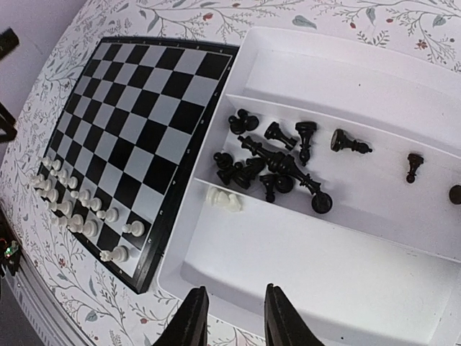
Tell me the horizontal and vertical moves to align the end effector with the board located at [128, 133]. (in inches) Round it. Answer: 5 inches to the left, 1 inch up
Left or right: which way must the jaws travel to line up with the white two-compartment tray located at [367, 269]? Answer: right
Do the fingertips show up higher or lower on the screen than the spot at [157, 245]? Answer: lower
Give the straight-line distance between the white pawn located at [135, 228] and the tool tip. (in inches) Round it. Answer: ~6 inches
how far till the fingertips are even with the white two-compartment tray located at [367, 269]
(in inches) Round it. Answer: ~2 inches
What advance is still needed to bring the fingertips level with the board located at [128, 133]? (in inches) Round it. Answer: ~8 inches
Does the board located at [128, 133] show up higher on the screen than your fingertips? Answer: yes
